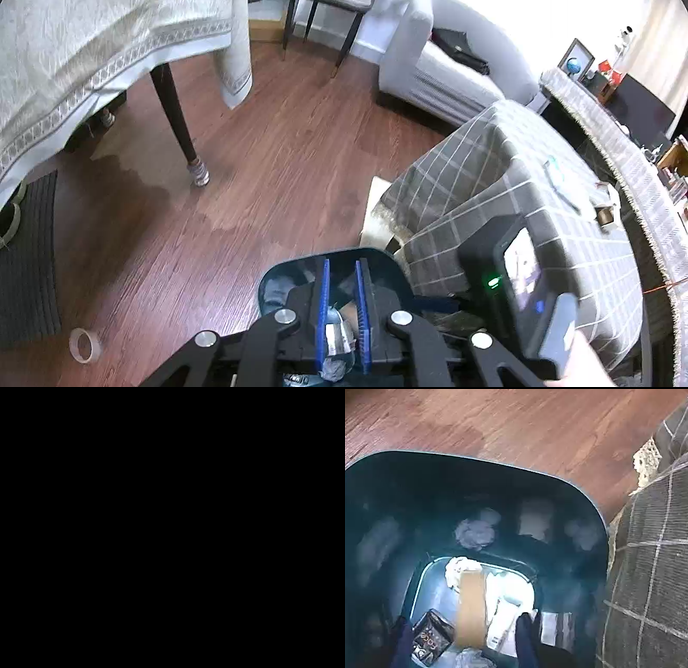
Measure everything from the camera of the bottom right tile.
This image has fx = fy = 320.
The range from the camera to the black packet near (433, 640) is 43.3 centimetres.
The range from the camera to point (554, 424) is 58.9 centimetres.
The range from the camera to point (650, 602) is 12.6 centimetres.
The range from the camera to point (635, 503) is 17.1 centimetres.
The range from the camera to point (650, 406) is 62.6 centimetres.
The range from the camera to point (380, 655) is 8.5 centimetres.
